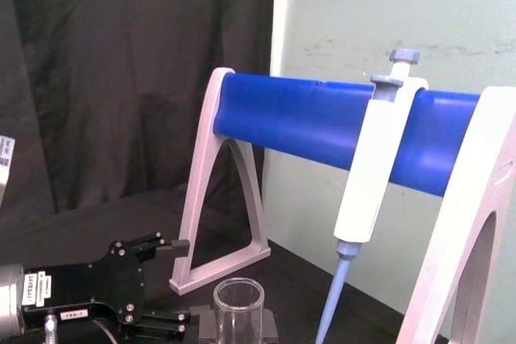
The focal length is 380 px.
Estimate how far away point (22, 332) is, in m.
0.303
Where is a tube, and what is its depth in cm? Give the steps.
Pixel: (239, 295)
Edge pixels: (217, 338), (261, 338)
Size in pixels = 261 − 217 = 44 px
True size ≈ 1.6 cm
Depth = focal length × true size / size in pixels = 380 × 1.6 / 44 = 13.8 cm
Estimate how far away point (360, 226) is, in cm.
27.5
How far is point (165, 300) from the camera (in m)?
0.492
